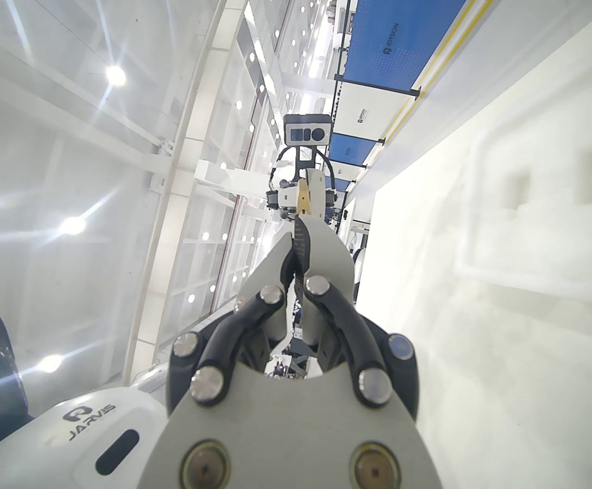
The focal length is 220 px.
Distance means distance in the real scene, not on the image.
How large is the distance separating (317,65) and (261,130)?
7.472ft

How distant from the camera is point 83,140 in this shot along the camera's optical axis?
239.3 cm

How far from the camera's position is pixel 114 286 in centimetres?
312.6

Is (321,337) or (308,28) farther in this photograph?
(308,28)

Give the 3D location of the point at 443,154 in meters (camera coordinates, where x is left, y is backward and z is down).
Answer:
(-0.313, -0.460, -0.171)

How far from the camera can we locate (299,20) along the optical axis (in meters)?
5.51

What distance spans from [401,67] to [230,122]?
11.095 feet

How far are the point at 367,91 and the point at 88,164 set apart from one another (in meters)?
3.80

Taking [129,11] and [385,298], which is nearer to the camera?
[385,298]

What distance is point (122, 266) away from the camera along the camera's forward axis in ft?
10.51

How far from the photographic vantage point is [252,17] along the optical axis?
404.2 cm

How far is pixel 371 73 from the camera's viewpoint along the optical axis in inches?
108.60

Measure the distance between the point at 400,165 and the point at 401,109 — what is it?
109.0 cm

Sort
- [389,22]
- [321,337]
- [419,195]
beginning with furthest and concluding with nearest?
[389,22] > [419,195] > [321,337]

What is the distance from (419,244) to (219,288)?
5.88 m

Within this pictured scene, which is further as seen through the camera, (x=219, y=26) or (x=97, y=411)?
(x=219, y=26)

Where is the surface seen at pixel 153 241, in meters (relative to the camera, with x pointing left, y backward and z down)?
(2.258, -3.420, 0.096)

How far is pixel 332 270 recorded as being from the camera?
96 mm

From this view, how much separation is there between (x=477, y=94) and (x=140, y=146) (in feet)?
12.94

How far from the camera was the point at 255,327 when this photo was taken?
0.242ft

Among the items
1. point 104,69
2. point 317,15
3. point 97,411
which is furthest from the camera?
point 317,15

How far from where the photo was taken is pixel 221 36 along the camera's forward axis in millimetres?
3672

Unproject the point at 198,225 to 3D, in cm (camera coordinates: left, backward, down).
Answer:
(201.6, -453.6, -20.9)
